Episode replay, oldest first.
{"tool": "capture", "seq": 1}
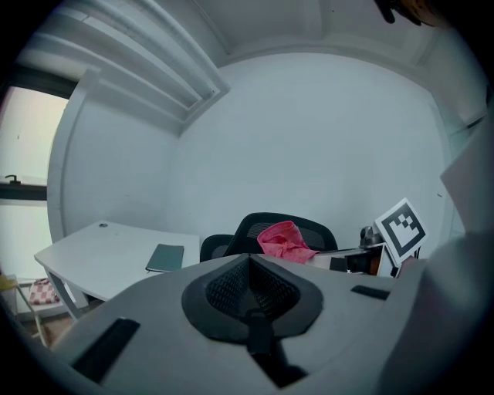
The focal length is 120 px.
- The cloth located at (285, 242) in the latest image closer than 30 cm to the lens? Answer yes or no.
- yes
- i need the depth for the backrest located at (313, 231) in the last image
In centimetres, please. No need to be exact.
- about 33 cm
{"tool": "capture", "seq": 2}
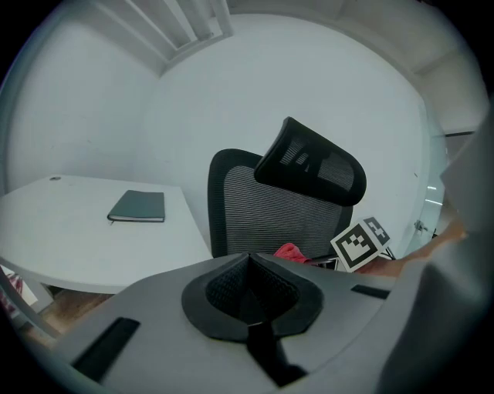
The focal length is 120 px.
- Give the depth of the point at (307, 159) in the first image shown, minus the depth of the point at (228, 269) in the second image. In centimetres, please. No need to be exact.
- 53 cm
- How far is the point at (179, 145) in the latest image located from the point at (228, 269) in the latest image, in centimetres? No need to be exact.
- about 78 cm
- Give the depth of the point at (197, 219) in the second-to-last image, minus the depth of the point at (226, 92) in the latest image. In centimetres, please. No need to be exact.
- 32 cm
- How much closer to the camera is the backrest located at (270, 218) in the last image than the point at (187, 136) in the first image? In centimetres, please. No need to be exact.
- 69 cm
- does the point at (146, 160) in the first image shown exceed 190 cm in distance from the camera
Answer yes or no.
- no
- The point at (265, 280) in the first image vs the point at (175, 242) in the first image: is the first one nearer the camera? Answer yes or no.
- yes
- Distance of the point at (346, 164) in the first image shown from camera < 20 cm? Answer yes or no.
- no
